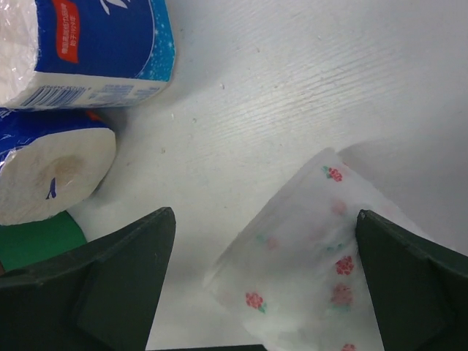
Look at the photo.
### Please estimate the fingertips' distance from the roll at 59,54.
A: 55.6 cm
B: 13.7 cm
C: 112.0 cm
D: 27.6 cm
B

